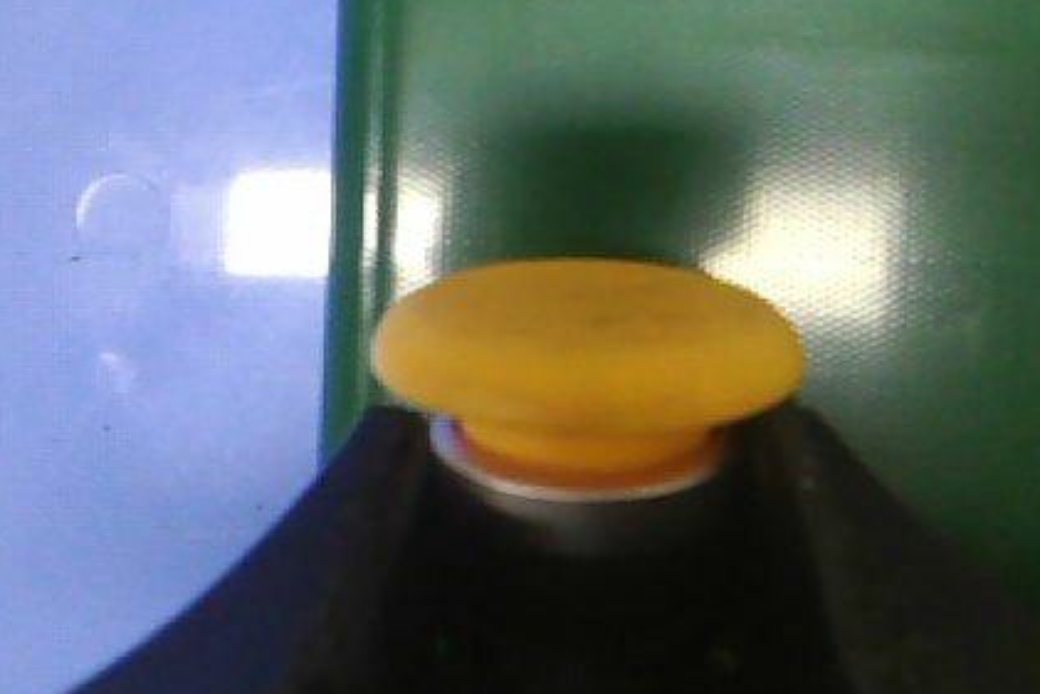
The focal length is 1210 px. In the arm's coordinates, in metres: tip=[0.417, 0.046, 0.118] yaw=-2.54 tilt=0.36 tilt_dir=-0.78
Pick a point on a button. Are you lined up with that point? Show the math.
Button: at (586, 351)
Where the gripper would land: (582, 566)
Error right in the image ≈ 0.000 m
Error up in the image ≈ 0.021 m
Image right, in the arm's axes = (cos(yaw), sin(yaw)) = (cos(-2.54), sin(-2.54)) = (-0.824, -0.566)
Image up, in the arm's axes = (-sin(yaw), cos(yaw)) = (0.566, -0.824)
Move = error right × image right + error up × image up = 0.000 × (-0.824, -0.566) + 0.021 × (0.566, -0.824) = (0.012, -0.017) m
Goal = tip + move = (0.417, 0.046) + (0.012, -0.017) = (0.429, 0.029) m
Distance to move = √(0.012² + (-0.017)²) = 0.021 m
Lined up (within 0.02 m)? 0.021 ≥ 0.02, so no
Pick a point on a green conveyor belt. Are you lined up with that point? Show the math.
Green conveyor belt: at (981, 297)
Where the gripper would land: (582, 566)
Error right in the image ≈ 0.046 m
Error up in the image ≈ 0.026 m
Image right, in the arm's axes = (cos(yaw), sin(yaw)) = (cos(-2.54), sin(-2.54)) = (-0.824, -0.566)
Image up, in the arm's axes = (-sin(yaw), cos(yaw)) = (0.566, -0.824)
Move = error right × image right + error up × image up = 0.046 × (-0.824, -0.566) + 0.026 × (0.566, -0.824) = (-0.023, -0.047) m
Goal = tip + move = (0.417, 0.046) + (-0.023, -0.047) = (0.394, -0.001) m
Distance to move = √((-0.023)² + (-0.047)²) = 0.052 m
Lined up (within 0.02 m)? 0.052 ≥ 0.02, so no
